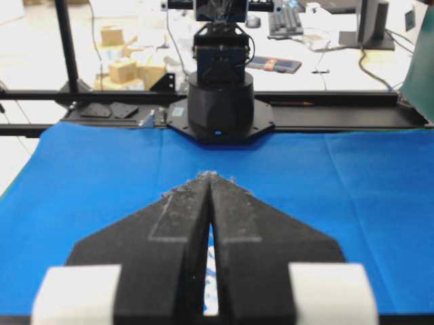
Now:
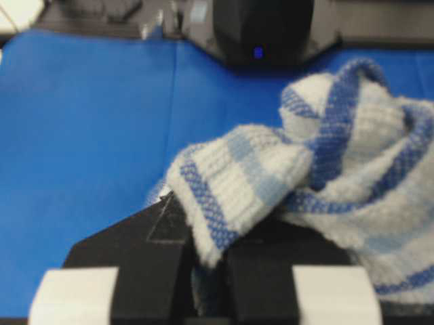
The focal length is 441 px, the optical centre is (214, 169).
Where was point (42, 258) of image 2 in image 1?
[70, 243]
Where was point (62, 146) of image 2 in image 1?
[83, 186]
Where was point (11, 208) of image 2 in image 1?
[48, 218]
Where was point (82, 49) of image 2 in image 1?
[96, 133]
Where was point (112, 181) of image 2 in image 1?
[118, 203]
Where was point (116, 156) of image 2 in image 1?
[120, 190]
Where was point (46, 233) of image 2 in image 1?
[73, 230]
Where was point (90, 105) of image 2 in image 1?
[102, 164]
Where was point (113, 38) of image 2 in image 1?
[118, 128]
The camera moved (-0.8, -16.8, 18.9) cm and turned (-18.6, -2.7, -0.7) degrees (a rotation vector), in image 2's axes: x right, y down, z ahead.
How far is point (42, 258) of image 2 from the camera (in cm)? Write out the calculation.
Same point in image 1: (70, 243)
Lens distortion: small
Without the rotation = (70, 243) rotated by (18.6, 2.7, 0.7) degrees = (93, 97)
Shift in y = 97 - 258 = -161 px
Pixels from centre = 97 - 169 = -72 px
Depth = (focal length · move down - pixels from centre · move ahead) / shift = (441 · (-16.8) - (-72) · 18.9) / (-161) = (-7408.8 - (-1360.8)) / (-161) = -6048 / (-161) = 37.6 cm
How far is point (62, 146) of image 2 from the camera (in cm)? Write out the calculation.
Same point in image 1: (83, 186)
Lens distortion: small
Without the rotation = (83, 186) rotated by (18.6, 2.7, 0.7) degrees = (101, 38)
Shift in y = 38 - 146 = -108 px
Pixels from centre = 38 - 169 = -131 px
Depth = (focal length · move down - pixels from centre · move ahead) / shift = (441 · (-16.8) - (-131) · 18.9) / (-108) = (-7408.8 - (-2475.9)) / (-108) = -4932.9 / (-108) = 45.7 cm
